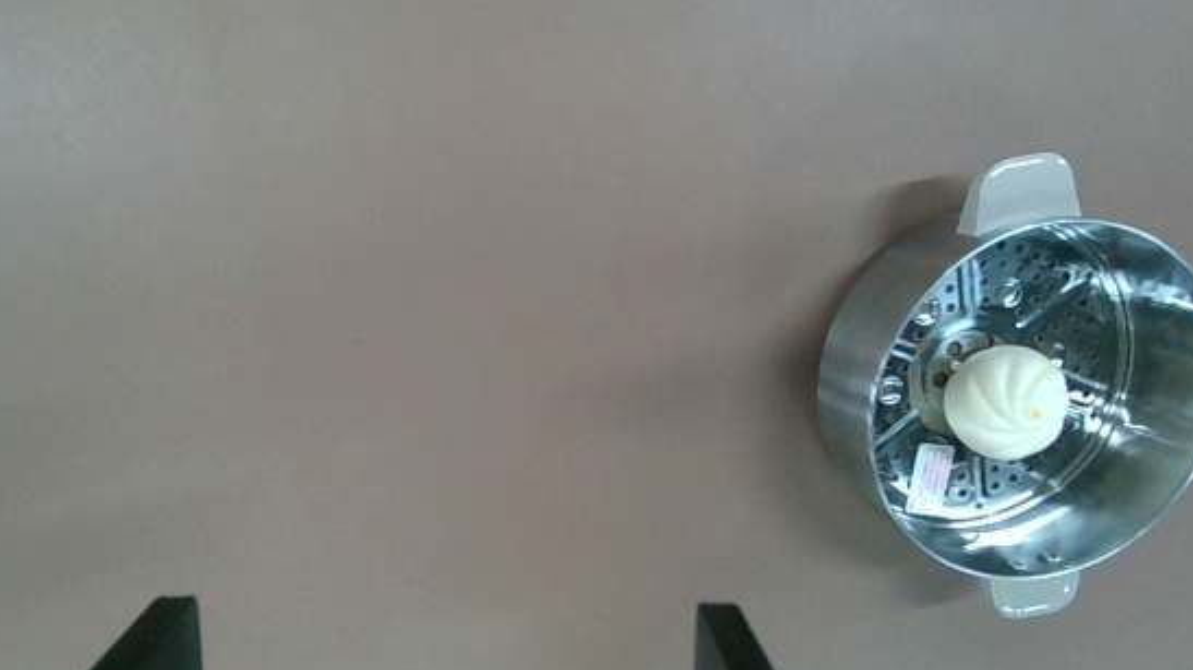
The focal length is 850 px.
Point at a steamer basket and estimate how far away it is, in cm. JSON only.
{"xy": [1091, 498], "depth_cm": 59.1}
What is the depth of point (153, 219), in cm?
53.3
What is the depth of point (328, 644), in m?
0.605
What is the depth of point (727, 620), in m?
0.138
